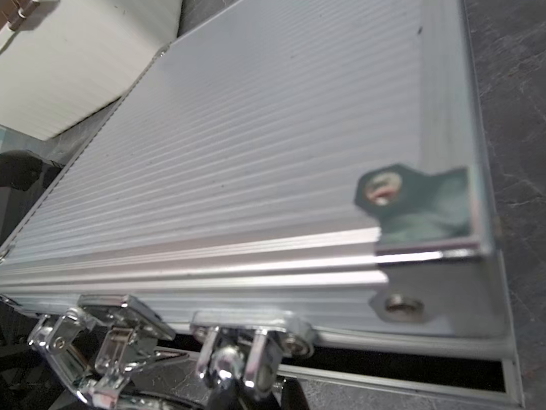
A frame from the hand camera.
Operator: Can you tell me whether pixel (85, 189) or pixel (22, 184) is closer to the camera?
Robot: pixel (85, 189)
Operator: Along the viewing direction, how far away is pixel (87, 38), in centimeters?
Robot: around 33.7 cm
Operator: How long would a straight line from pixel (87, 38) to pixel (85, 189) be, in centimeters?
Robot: around 25.4 cm
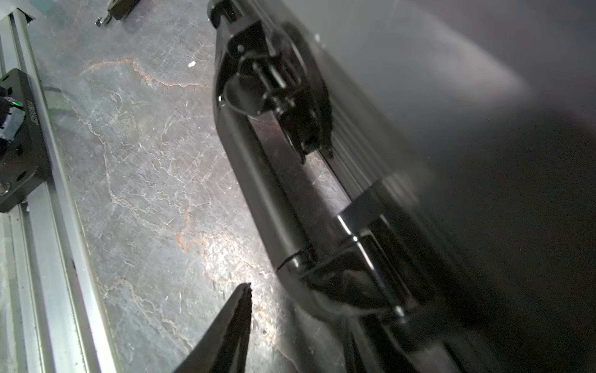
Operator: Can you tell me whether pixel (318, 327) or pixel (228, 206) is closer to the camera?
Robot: pixel (318, 327)
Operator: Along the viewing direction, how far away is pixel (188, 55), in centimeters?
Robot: around 21.3 cm
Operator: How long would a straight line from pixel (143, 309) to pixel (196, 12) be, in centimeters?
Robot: around 27.4 cm
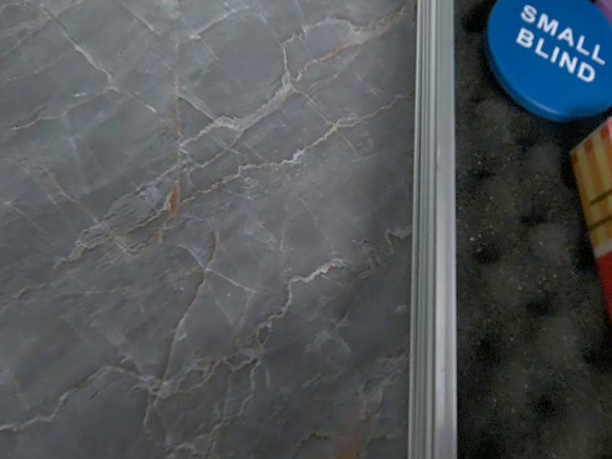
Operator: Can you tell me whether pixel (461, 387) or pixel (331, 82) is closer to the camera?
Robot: pixel (461, 387)
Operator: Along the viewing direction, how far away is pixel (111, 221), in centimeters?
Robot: around 13.9 cm
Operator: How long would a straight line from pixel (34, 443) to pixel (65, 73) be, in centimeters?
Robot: around 10.9 cm
